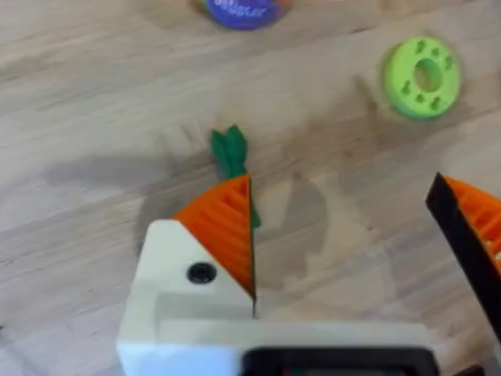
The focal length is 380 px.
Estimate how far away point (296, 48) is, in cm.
43.1
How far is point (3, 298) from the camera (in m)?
0.314
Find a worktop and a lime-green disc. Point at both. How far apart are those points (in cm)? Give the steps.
Worktop: at (46, 157), depth ≈ 34.1 cm
Lime-green disc: at (421, 75), depth ≈ 46.2 cm
Gap across the image ≈ 40.6 cm
Depth gap = 46.2 - 34.1 = 12.1 cm
Total distance = √(gap across the image² + depth gap²) = √(40.6² + 12.1²) = 42.4 cm
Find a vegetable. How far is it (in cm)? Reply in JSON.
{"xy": [230, 151], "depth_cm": 37.6}
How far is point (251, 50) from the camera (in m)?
0.413
